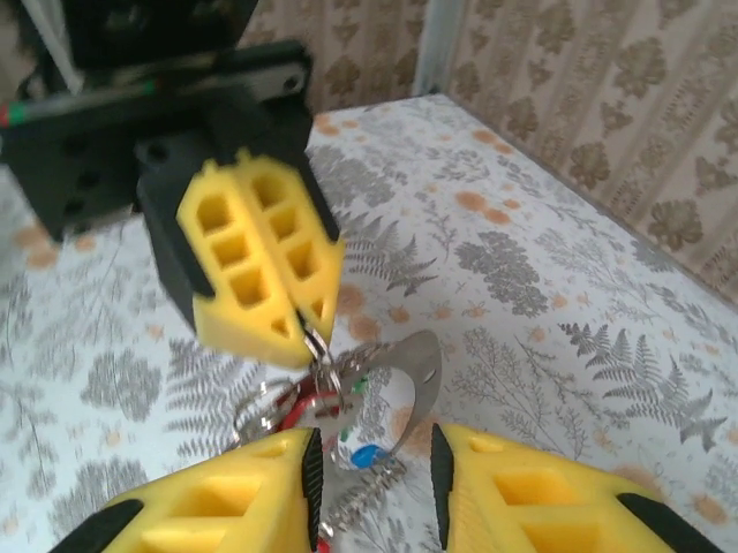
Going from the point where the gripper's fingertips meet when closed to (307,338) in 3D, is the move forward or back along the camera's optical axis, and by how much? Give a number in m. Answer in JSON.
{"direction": "forward", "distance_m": 0.042}

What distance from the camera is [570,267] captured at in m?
0.51

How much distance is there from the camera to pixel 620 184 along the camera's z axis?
606mm

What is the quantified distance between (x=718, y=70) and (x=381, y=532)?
56.3 centimetres

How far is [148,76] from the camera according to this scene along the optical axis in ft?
0.44

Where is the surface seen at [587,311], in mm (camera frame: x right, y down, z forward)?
(225, 37, 468)

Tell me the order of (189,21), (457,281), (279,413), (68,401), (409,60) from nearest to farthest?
1. (189,21)
2. (279,413)
3. (68,401)
4. (457,281)
5. (409,60)

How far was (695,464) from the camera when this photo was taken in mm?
362

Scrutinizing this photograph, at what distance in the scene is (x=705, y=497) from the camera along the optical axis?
0.34 metres

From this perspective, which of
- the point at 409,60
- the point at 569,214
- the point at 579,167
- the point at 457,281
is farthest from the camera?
the point at 409,60

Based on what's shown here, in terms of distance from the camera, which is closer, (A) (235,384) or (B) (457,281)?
(A) (235,384)

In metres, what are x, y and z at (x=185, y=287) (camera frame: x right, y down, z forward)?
(-0.053, 0.003, 0.128)

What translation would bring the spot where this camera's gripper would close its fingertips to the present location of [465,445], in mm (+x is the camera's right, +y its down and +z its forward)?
(15, -6, -14)

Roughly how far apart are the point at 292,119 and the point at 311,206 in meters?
0.05

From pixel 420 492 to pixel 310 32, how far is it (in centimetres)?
66.3

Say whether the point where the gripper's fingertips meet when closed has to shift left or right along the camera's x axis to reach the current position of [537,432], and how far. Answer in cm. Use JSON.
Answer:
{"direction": "right", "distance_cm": 13.5}

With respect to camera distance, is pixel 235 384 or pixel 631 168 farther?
pixel 631 168

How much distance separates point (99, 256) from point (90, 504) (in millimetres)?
247

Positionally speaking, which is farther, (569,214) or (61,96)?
(569,214)

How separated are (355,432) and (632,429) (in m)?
0.23

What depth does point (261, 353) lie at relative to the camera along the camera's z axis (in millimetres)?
139

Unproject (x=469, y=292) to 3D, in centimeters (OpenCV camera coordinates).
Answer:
(10.2, 1.7, 47.1)

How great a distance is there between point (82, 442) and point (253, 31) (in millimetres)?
580

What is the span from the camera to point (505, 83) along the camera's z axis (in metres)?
0.73

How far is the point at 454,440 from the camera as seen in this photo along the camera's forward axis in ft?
0.27

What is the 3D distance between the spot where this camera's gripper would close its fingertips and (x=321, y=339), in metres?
0.05

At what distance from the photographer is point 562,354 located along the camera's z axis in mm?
426
